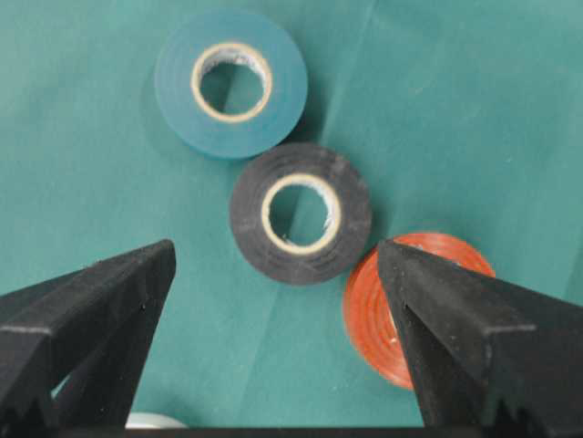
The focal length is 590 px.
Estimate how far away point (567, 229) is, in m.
0.296
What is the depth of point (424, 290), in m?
0.116
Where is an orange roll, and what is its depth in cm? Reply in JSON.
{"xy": [369, 315], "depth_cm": 26.8}
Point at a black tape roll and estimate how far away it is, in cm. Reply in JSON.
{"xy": [247, 195], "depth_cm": 26.5}
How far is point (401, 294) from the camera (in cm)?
13.4
